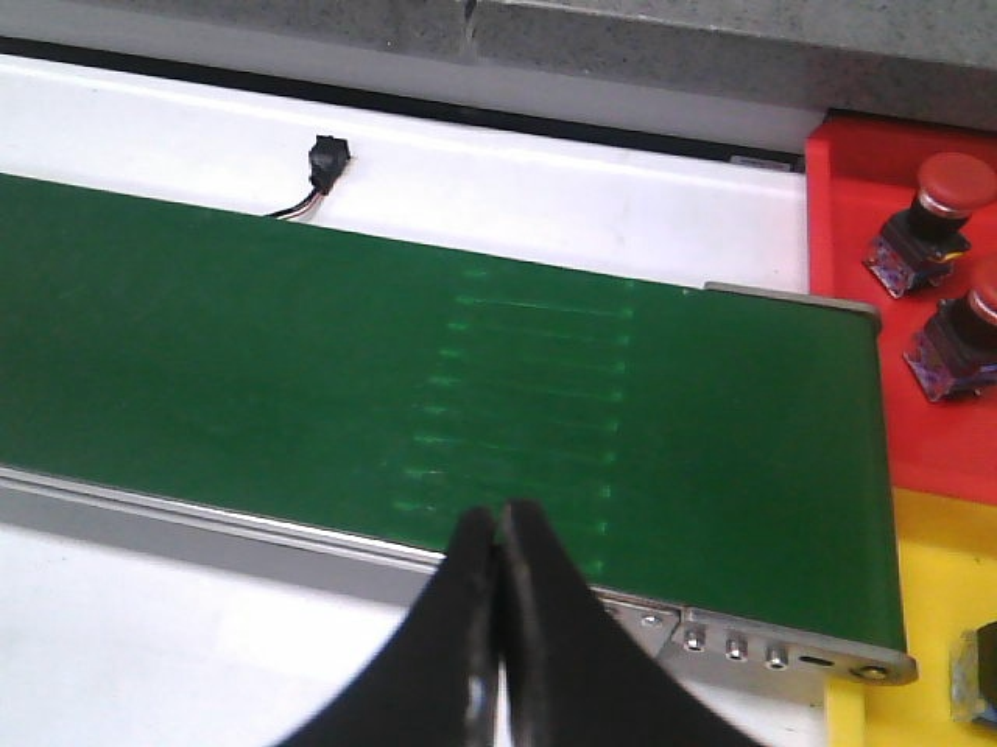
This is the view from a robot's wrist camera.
Measured along the approach axis, the fingertips are short of the yellow tray @ (919,624) by 169 mm.
The lateral correction needed for the yellow tray @ (919,624) is to the right.
The separation between the fingertips and the red tray @ (849,204) measures 441 mm.
To grasp the green belt @ (391,375), the jaws have to slide left.
The TCP, moving up or down in the tool frame to center on the yellow tray @ (919,624), needs to go 154 mm down.
